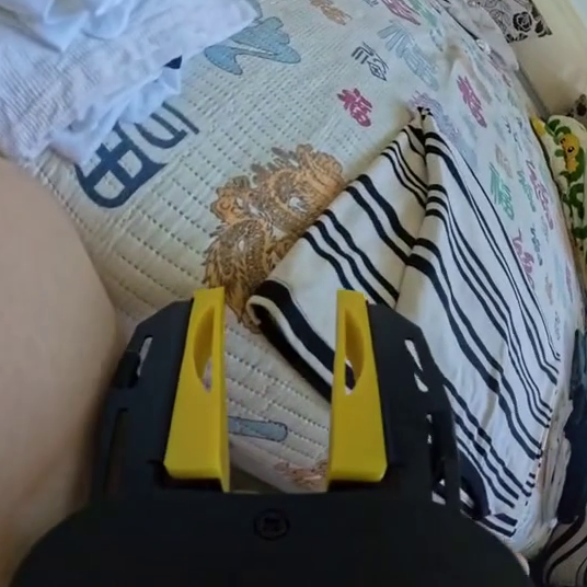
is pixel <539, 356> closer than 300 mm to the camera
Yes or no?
no

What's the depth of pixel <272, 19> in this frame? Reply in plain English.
Looking through the camera, pixel <272, 19> is about 253 mm away.

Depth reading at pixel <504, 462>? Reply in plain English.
The range from the camera to pixel <504, 462> is 336 mm.

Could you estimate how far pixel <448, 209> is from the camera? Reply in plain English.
Pixel <448, 209> is at a depth of 291 mm.

